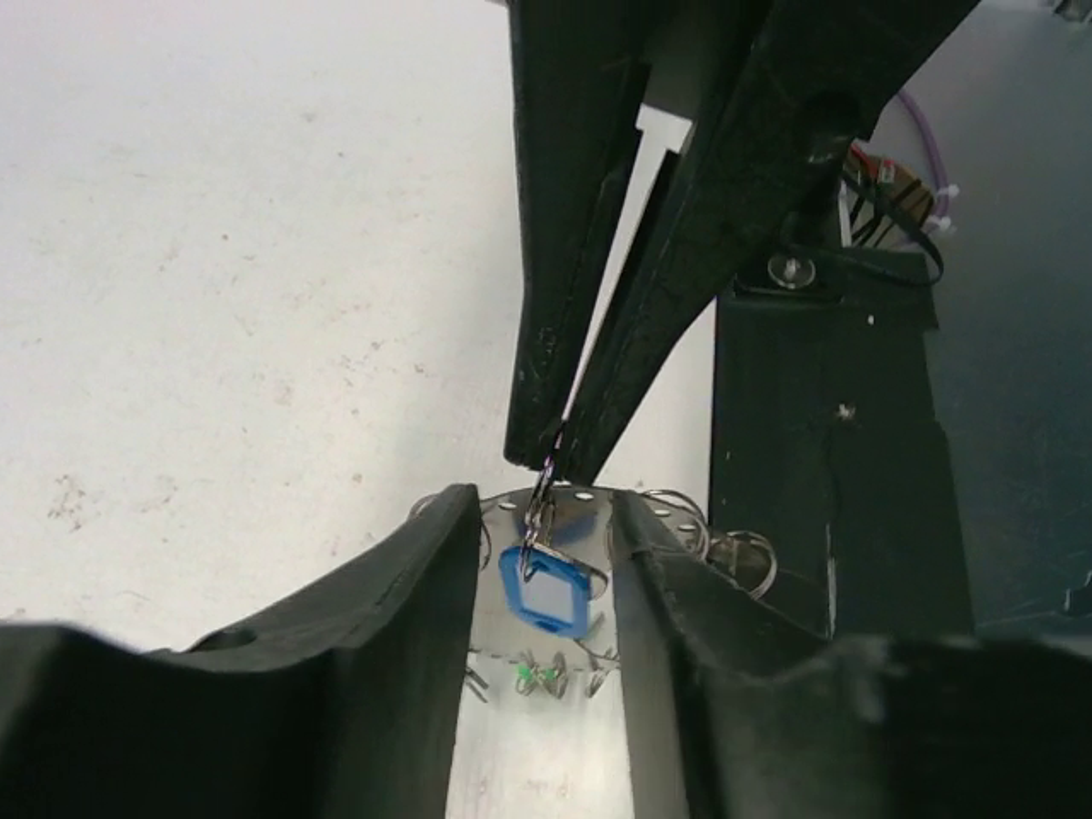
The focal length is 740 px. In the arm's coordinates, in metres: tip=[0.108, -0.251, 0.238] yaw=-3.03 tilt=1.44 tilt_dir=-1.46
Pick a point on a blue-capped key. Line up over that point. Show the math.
Blue-capped key: pixel (550, 596)
Going straight down, the gripper lands at: (545, 526)
Gap right in the picture ≈ 0.000 m
Gap up in the picture ≈ -0.009 m
Picture right, in the arm's axes = (cos(yaw), sin(yaw)) = (cos(-3.03), sin(-3.03)) = (-0.994, -0.111)
Picture up, in the arm's axes = (-sin(yaw), cos(yaw)) = (0.111, -0.994)
Move = gap right × picture right + gap up × picture up = 0.000 × (-0.994, -0.111) + (-0.009) × (0.111, -0.994) = (-0.001, 0.009) m
New position = tip + move = (0.108, -0.251) + (-0.001, 0.009) = (0.107, -0.242) m
Distance to move = √((-0.001)² + 0.009²) = 0.009 m
Lined up to begin with (within 0.02 m)? 0.009 < 0.02, so yes
